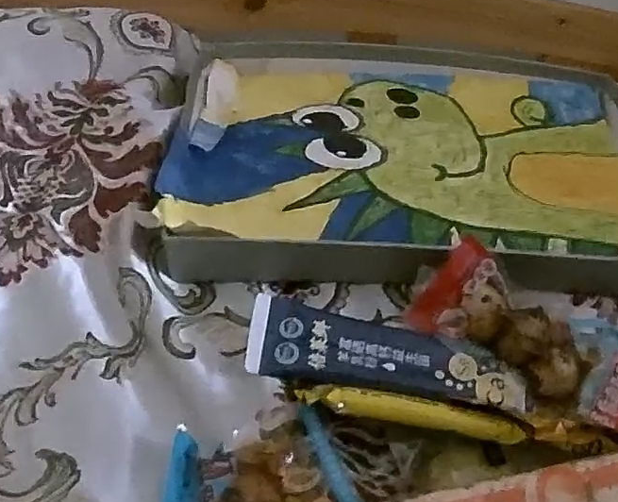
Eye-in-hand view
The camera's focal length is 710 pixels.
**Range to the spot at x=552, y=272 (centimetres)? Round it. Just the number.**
40

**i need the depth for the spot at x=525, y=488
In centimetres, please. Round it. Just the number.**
27

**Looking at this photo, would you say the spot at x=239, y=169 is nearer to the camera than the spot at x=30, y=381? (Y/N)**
N

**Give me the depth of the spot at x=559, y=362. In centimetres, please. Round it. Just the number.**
36

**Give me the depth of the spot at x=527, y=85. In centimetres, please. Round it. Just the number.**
59

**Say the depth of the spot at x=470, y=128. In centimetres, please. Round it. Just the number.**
54

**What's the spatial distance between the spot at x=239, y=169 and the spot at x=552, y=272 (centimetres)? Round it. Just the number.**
22

